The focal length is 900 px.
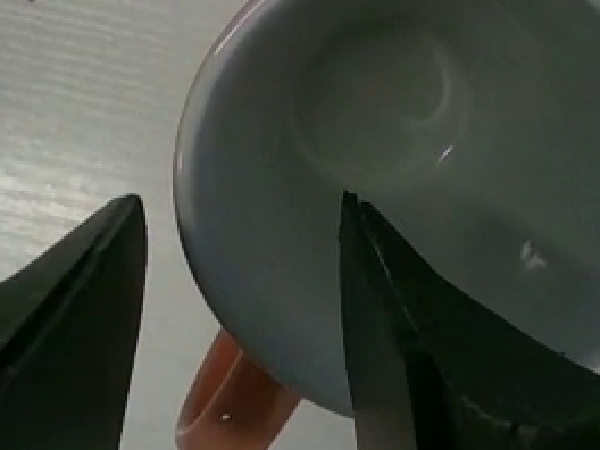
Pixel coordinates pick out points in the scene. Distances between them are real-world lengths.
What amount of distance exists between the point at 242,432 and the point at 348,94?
9.8cm

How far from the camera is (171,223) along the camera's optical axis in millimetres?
249

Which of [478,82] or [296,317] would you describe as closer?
[296,317]

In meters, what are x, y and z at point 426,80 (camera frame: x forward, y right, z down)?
(0.235, 0.033, -0.038)

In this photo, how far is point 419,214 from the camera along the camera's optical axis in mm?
229

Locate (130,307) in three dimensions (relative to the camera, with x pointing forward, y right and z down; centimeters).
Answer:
(13.9, -2.6, 1.3)

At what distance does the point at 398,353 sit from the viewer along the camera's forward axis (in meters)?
0.087

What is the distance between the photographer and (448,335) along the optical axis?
0.301 feet

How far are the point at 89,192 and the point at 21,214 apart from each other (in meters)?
0.020

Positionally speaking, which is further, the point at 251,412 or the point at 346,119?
the point at 346,119

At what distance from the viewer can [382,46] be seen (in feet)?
0.758

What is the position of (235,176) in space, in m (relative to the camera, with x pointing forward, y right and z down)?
(0.156, -0.011, -0.009)

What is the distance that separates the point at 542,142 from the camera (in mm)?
181

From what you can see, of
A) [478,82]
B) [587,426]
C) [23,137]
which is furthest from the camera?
[23,137]

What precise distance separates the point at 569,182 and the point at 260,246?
0.195 ft

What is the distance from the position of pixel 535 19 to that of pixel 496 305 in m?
0.055

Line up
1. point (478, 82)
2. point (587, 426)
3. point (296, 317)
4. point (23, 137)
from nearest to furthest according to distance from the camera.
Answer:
point (587, 426) < point (296, 317) < point (478, 82) < point (23, 137)

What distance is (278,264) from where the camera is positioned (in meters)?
0.163

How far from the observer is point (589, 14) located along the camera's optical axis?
0.140 meters

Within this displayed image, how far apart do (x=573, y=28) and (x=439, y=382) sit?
8.9 centimetres

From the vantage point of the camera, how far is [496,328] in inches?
3.70
